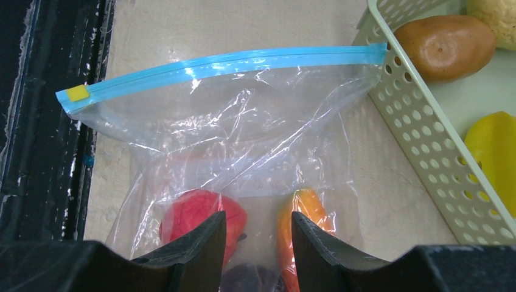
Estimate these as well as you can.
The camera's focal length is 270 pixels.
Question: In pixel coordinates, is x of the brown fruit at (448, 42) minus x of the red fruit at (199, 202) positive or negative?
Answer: Positive

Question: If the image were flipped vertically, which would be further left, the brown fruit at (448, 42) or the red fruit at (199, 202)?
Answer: The red fruit

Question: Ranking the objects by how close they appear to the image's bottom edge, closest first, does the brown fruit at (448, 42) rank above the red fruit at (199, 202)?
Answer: No

